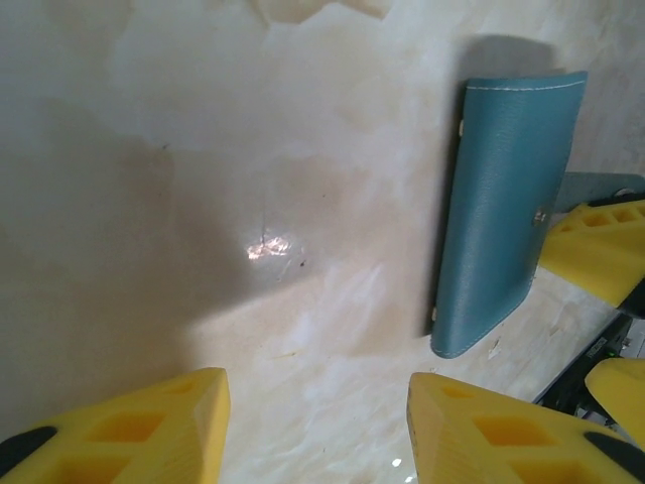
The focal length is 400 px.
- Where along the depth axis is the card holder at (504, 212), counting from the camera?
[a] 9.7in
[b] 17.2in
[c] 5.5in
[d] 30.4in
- c
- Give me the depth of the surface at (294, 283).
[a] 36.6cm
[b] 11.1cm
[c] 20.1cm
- b
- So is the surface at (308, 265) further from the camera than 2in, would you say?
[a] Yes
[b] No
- a
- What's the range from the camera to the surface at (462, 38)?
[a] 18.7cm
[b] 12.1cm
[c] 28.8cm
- b
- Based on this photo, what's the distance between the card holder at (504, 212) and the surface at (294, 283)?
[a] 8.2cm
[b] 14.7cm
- a
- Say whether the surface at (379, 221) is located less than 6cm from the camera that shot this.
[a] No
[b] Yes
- a
